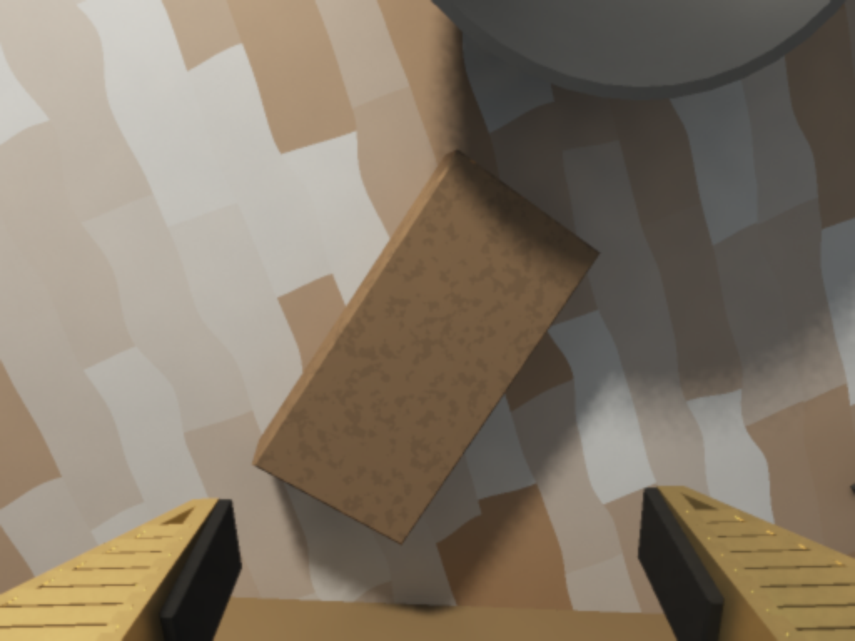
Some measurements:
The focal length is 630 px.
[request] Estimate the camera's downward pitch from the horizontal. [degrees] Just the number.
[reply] 76
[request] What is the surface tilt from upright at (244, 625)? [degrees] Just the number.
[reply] 0
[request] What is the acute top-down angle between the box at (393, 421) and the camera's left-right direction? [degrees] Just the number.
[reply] 56
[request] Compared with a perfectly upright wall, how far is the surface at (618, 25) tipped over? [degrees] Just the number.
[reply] 41
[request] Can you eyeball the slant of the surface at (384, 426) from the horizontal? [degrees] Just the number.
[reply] 0
